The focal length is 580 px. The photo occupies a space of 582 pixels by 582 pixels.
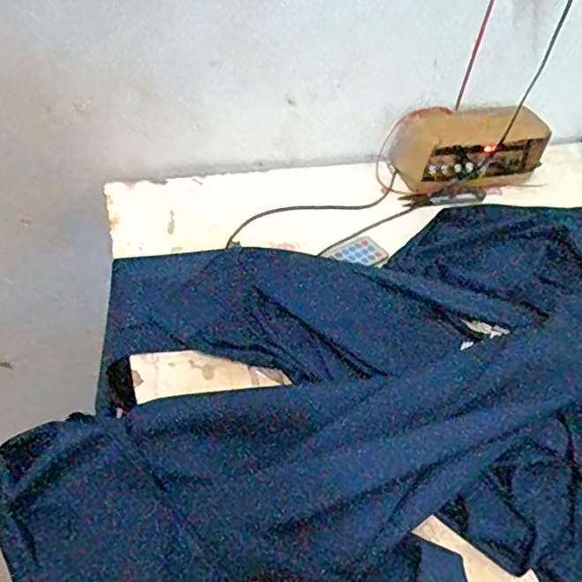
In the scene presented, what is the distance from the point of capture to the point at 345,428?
0.46 m

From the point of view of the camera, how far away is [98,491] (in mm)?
444

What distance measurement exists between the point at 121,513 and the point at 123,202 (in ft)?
1.17

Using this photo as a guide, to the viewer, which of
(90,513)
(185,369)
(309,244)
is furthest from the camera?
(309,244)

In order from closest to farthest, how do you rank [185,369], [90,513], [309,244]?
[90,513] < [185,369] < [309,244]

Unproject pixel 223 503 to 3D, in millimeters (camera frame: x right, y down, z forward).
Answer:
(-50, 158, 436)

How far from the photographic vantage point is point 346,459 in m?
0.44

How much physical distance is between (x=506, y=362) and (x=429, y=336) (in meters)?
0.07

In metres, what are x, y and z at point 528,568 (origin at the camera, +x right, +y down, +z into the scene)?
(0.171, 0.200, 0.422)

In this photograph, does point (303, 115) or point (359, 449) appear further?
point (303, 115)

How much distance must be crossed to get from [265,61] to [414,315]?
0.34 meters

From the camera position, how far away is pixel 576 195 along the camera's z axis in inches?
30.56

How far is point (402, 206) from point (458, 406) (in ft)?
1.05

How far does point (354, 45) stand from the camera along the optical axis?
2.264ft

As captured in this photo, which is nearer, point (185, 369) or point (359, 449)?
point (359, 449)

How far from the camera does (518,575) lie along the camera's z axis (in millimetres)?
421

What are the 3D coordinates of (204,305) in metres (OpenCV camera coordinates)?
(-0.084, 0.014, 0.567)

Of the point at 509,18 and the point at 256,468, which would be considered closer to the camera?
the point at 256,468

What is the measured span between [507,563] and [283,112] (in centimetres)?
53.4

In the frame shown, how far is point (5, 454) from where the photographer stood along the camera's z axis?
0.45 meters

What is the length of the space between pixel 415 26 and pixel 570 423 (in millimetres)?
484

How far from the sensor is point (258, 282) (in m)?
0.57

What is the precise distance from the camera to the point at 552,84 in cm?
84.4
